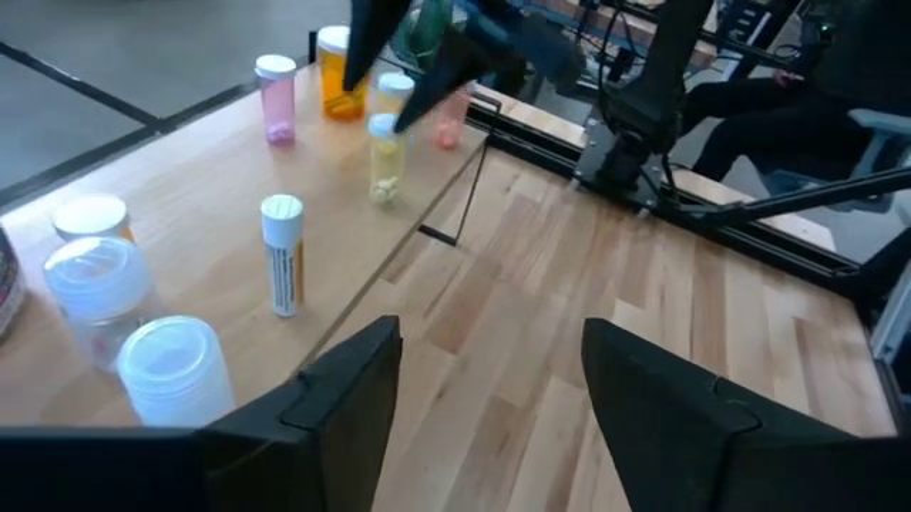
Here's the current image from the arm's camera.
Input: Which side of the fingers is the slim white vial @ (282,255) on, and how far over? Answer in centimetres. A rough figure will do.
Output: Left 9 cm
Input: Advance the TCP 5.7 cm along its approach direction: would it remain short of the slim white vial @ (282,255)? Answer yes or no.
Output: Yes
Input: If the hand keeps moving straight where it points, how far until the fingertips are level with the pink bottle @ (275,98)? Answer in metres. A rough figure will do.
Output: 0.26 m
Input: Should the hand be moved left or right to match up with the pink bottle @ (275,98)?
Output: Left
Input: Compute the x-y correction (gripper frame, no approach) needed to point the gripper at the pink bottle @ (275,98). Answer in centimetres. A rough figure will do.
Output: Left 15 cm / up 5 cm
